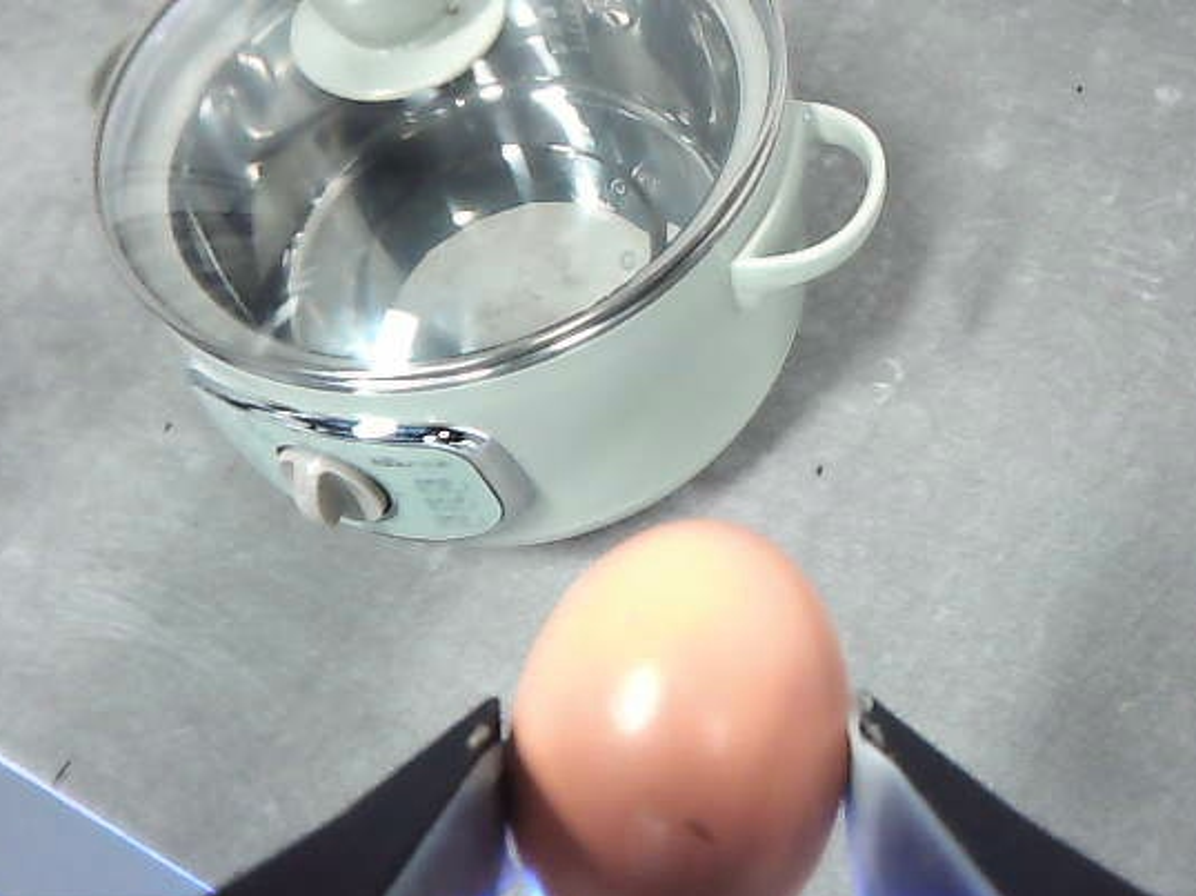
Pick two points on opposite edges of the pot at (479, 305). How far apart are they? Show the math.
Actual size ~ 22.9 cm
Edge pixels: (127, 272), (828, 272)
Size in pixels = 828 - 127 = 701 px
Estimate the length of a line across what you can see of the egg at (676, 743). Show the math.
Actual size ~ 4.0 cm
Edge pixels: (518, 691), (839, 798)
Size in pixels = sqrt((839 - 518)**2 + (798 - 691)**2) = 338 px
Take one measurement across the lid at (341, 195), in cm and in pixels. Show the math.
Actual size ~ 22.5 cm
Edge pixels: (98, 195), (745, 195)
Size in pixels = 745 - 98 = 647 px
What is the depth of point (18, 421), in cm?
47.9
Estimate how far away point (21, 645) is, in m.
0.43
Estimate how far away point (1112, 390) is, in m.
0.42
